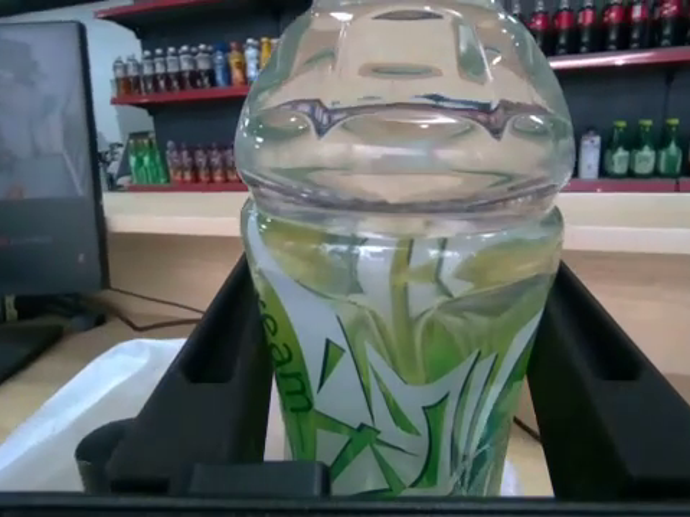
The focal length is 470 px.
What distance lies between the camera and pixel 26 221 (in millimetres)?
486

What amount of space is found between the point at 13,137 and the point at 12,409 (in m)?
0.27

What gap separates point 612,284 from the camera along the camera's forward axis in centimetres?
43.5

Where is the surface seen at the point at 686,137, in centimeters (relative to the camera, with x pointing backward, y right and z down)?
(-164.5, 123.7, -43.9)

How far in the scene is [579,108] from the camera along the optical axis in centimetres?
175.1

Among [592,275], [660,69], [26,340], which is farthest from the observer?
[660,69]

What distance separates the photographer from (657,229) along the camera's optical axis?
32.8cm

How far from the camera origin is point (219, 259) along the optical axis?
58.2 cm

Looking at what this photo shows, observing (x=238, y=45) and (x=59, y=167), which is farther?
(x=238, y=45)

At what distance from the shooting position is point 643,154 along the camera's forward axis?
5.141 feet

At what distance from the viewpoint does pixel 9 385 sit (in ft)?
1.71

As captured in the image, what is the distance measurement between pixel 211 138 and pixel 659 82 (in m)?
1.81

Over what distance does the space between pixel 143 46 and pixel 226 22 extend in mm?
417

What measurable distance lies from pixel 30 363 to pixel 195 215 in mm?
278

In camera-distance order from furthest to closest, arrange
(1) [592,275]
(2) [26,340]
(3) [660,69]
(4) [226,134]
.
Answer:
(4) [226,134], (3) [660,69], (2) [26,340], (1) [592,275]

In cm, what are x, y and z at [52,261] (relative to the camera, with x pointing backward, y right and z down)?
(-48.7, -29.8, 0.3)

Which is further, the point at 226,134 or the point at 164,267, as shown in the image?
the point at 226,134

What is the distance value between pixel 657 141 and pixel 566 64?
0.49m

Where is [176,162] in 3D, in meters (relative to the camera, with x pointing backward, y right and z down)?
(-1.989, -0.705, -0.403)

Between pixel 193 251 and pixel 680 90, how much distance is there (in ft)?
5.97

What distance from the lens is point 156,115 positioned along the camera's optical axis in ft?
7.01

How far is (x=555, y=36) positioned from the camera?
1.50 meters

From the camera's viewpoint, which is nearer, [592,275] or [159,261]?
[592,275]
